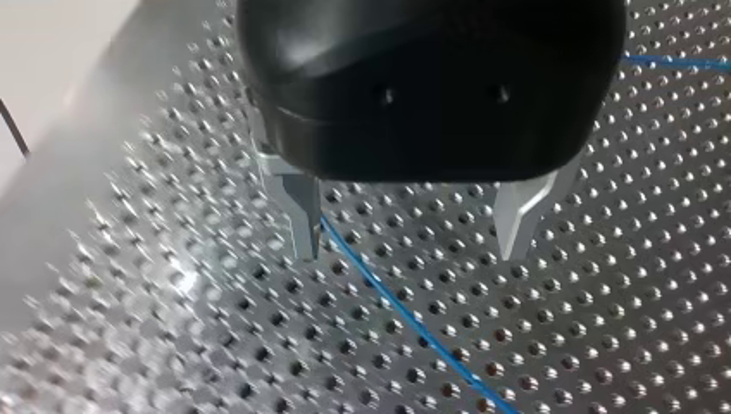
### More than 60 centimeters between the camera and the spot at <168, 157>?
nope

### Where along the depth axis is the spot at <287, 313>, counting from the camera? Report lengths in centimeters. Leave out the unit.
29.3

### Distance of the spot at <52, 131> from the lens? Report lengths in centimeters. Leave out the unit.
31.5

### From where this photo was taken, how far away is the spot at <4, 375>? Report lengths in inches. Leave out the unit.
10.5

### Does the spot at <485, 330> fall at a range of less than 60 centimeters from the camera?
yep

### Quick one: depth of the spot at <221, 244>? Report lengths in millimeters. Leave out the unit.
303

